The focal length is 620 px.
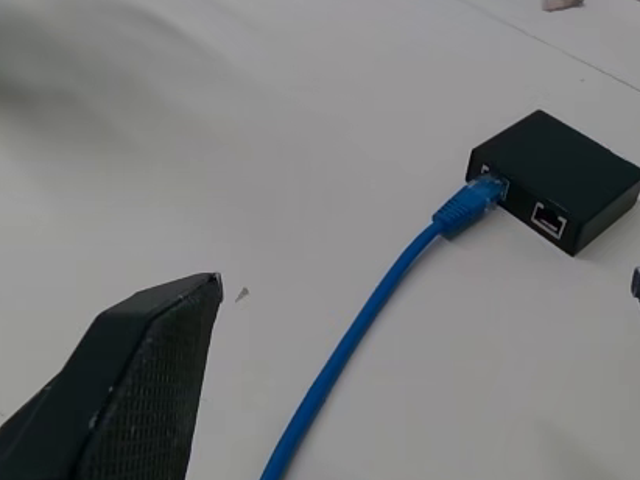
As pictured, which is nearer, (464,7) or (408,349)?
(408,349)

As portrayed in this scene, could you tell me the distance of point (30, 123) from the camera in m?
0.28

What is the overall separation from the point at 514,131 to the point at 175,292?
0.19 meters

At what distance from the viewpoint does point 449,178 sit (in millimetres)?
259

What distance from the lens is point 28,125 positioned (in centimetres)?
28.4

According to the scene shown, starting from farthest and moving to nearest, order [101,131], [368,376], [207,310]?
[101,131] > [368,376] > [207,310]

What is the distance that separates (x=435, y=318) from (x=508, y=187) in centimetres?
6.2

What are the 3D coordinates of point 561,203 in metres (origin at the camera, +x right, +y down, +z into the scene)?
(0.088, -0.013, 0.219)

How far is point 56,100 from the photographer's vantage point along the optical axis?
0.969ft

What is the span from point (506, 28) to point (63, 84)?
0.24 metres

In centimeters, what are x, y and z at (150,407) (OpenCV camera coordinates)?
(-1.9, 1.9, 7.3)

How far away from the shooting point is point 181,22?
0.34 m

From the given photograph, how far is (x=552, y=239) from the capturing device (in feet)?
0.75

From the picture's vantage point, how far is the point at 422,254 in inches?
8.96

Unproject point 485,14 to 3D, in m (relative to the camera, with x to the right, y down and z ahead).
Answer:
(0.099, -0.135, 0.361)

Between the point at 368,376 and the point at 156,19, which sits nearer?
the point at 368,376

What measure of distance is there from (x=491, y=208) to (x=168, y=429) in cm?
19.0

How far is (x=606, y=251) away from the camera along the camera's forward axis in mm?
231

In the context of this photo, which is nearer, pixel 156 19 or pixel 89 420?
pixel 89 420

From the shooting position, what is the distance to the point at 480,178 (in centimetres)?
23.7

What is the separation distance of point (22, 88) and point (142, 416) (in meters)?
0.28

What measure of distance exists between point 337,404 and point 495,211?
0.10 m

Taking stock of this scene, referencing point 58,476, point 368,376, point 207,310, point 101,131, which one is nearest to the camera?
point 58,476
